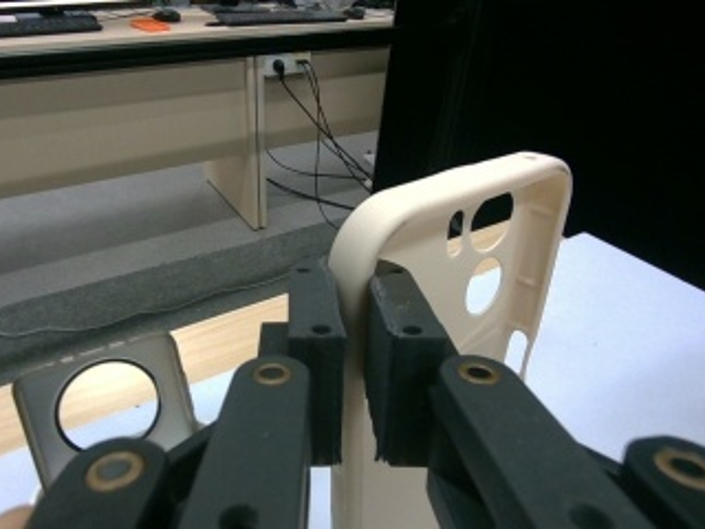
For this image, determine the depth of the spot at (490, 150).

1.48 meters.

Tell me how far it is between the spot at (214, 415) and the spot at (311, 113).

1.52 meters.

I'd like to know which is nearer the camera: the spot at (214, 415) or the spot at (265, 131).

The spot at (214, 415).

Is the spot at (496, 210) nearer the camera than the spot at (267, 217), or is it the reverse?

The spot at (496, 210).

From this vantage point, how far off is the spot at (263, 190)?

1.84 meters.

